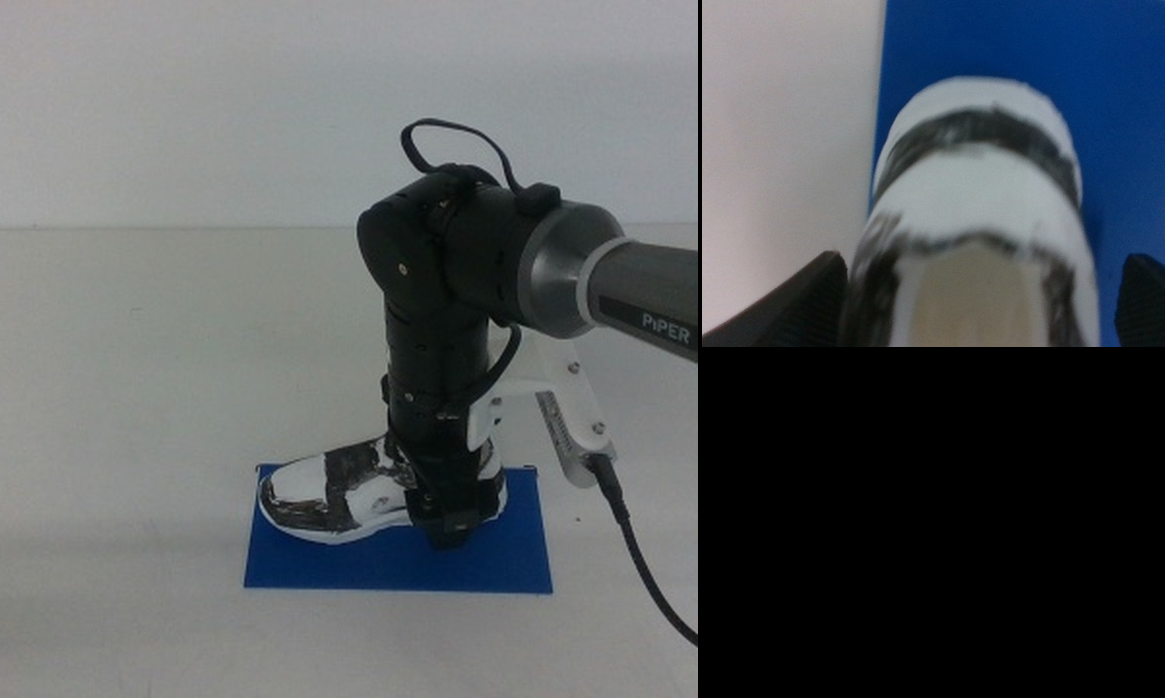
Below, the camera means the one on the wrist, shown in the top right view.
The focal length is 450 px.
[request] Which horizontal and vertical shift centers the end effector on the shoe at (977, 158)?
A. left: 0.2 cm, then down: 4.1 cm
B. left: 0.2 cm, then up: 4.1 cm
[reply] B
